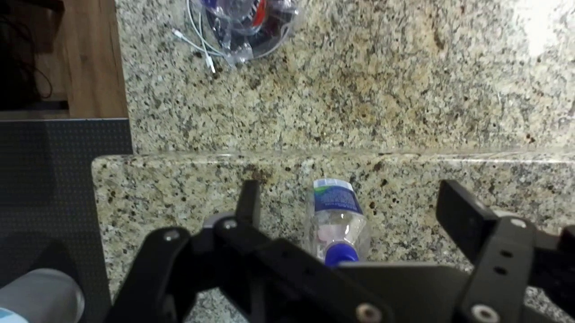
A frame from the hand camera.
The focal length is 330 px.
[request] Tell me: point 491,252 or point 474,96, which is nearer the camera?
1. point 491,252
2. point 474,96
[reply] 1. point 491,252
[request] For this image, determine the depth of point 252,120.
1. 1111 millimeters
2. 544 millimeters
[reply] 2. 544 millimeters
[request] What's the depth to point 37,58?
1. 1339 millimeters
2. 2027 millimeters
[reply] 1. 1339 millimeters
[request] Find the distance between point 474,96 and point 37,58.
1. 2845 millimeters
2. 5109 millimeters
3. 1584 millimeters
4. 882 millimeters
[reply] 3. 1584 millimeters
[request] how much further is point 85,263 than point 391,40 from the cam
1. 1003 millimeters
2. 471 millimeters
[reply] 1. 1003 millimeters
[request] Find the distance between point 24,178 and the camera.
1. 1443 millimeters
2. 832 millimeters
[reply] 1. 1443 millimeters
[request] If you stretched a string from point 391,40 straight to point 252,120, how long would it be?
1. 251 millimeters
2. 473 millimeters
[reply] 1. 251 millimeters
